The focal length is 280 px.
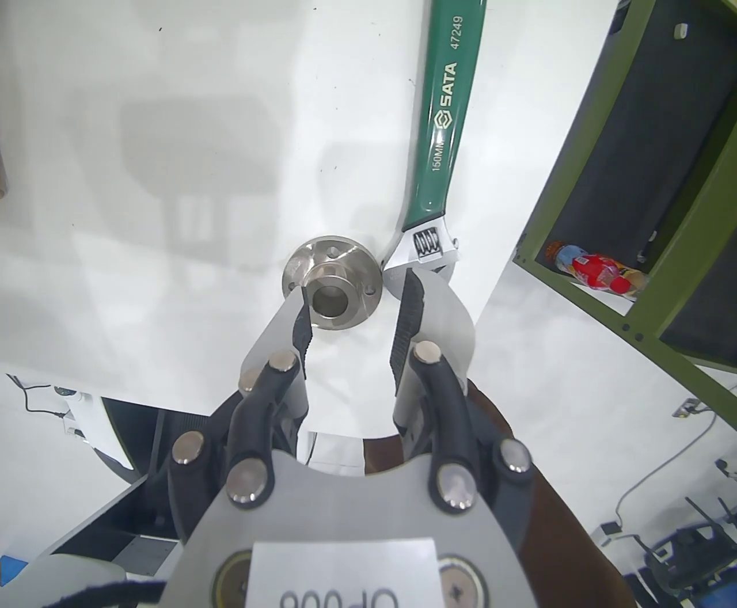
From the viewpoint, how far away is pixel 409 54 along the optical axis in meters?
0.11

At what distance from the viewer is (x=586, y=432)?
1197mm

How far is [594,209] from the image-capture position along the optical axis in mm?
621

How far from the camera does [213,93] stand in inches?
4.59

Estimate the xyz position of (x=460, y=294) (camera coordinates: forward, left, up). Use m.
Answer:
(0.162, -0.059, -0.001)

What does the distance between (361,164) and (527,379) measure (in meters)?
1.17

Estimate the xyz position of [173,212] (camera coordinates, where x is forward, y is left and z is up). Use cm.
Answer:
(14.2, 9.8, 4.1)

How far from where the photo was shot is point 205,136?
12.5cm

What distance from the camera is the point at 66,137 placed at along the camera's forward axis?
123 millimetres

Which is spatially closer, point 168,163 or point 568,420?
point 168,163

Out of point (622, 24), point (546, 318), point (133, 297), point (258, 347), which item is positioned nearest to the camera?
point (258, 347)

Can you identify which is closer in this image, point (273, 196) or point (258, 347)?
point (258, 347)

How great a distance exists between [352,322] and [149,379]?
0.16 metres

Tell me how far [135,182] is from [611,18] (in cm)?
23.2

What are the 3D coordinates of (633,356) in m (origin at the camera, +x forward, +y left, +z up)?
(1.011, -1.077, -0.254)

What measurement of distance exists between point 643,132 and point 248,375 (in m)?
0.90

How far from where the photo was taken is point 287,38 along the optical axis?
4.23 inches

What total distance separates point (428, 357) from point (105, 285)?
193mm

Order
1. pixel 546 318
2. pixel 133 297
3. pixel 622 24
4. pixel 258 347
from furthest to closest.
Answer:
pixel 546 318, pixel 622 24, pixel 133 297, pixel 258 347

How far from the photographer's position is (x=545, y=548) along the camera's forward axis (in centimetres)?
33.9

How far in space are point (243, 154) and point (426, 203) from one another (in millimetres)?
90

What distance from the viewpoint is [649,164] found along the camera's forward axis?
0.58 m

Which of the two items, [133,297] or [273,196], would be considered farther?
[133,297]
